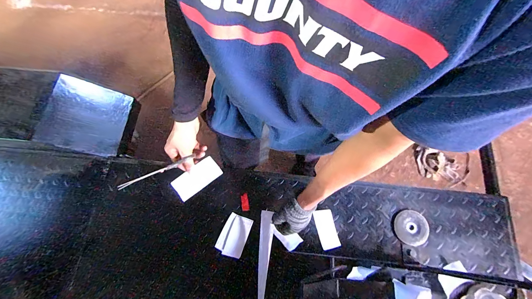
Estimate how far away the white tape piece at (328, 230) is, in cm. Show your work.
Edges: (320, 209), (332, 249)
True size: about 11.6 cm
Size in pixels = sqrt((332 - 320)^2 + (249 - 209)^2) = 42 px
Focal length: about 240 px
Depth = focal length * true size / size in pixels = 240 * 11.6 / 42 = 66.3 cm
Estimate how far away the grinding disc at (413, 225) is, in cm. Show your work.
Edges: (410, 209), (411, 246)
True size: about 10.3 cm
Size in pixels = sqrt((411 - 410)^2 + (246 - 209)^2) = 37 px
Depth = focal length * true size / size in pixels = 240 * 10.3 / 37 = 66.8 cm
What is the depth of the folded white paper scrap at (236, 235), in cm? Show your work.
Edges: (241, 216), (225, 255)
True size: about 12.1 cm
Size in pixels = sqrt((241 - 225)^2 + (255 - 216)^2) = 42 px
Depth = focal length * true size / size in pixels = 240 * 12.1 / 42 = 69.1 cm
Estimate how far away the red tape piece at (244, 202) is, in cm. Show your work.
Edges: (243, 193), (246, 211)
True size: about 5.3 cm
Size in pixels = sqrt((246 - 243)^2 + (211 - 193)^2) = 18 px
Depth = focal length * true size / size in pixels = 240 * 5.3 / 18 = 70.7 cm
